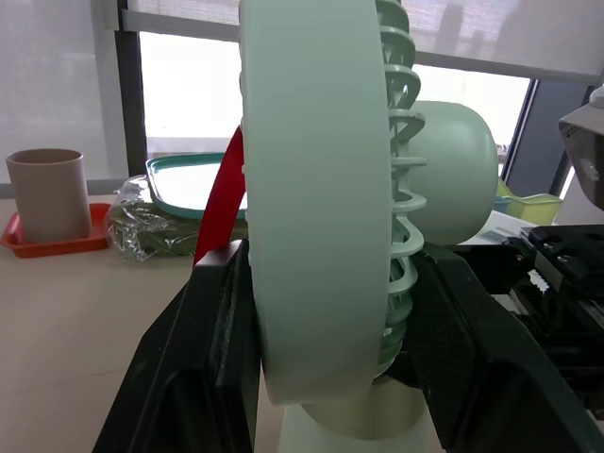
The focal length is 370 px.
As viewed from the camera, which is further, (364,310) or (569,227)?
(569,227)

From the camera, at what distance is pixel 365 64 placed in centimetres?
6.1

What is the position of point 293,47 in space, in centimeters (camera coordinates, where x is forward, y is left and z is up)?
(6.0, 0.1, 2.9)

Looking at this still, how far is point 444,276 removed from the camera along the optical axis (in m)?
0.070

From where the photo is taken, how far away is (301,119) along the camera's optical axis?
59mm

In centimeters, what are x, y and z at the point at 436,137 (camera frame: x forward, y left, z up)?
(11.1, -4.0, 2.7)

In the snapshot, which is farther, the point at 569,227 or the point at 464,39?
the point at 464,39

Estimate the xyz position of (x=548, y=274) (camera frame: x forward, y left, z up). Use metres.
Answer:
(0.133, -0.089, -0.017)

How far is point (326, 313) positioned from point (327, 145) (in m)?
0.029

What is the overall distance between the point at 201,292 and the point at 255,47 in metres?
0.043

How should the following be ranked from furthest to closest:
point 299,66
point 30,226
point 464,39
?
point 464,39, point 30,226, point 299,66

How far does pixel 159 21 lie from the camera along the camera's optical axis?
610 mm

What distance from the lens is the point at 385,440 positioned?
15.8 cm

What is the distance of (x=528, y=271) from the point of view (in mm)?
149

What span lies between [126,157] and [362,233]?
696 millimetres

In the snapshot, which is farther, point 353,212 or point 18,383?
point 18,383

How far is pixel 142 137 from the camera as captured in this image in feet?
2.169

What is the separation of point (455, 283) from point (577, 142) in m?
0.096

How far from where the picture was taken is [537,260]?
14.1 centimetres

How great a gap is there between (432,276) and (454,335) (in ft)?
0.041

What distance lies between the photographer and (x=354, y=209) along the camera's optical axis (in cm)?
6.0

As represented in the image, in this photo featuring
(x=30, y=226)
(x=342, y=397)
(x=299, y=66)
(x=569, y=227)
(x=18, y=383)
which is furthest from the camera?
(x=30, y=226)

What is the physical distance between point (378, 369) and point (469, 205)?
6.2cm
